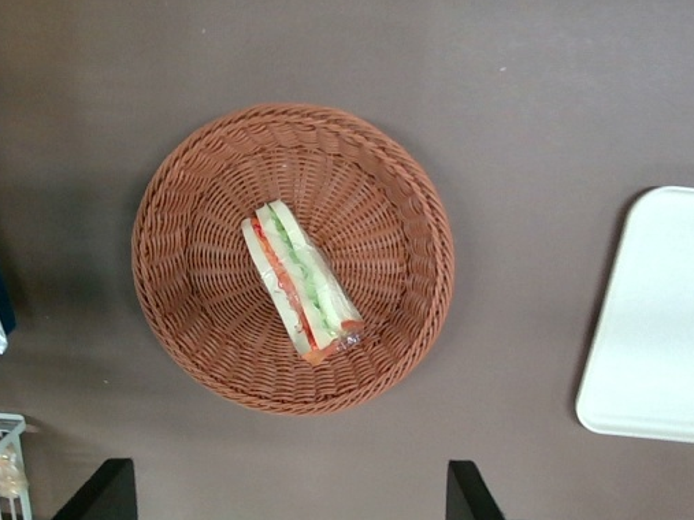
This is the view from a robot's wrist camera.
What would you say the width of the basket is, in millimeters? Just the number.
290
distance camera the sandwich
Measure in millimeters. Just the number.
438
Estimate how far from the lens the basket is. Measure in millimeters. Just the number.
507
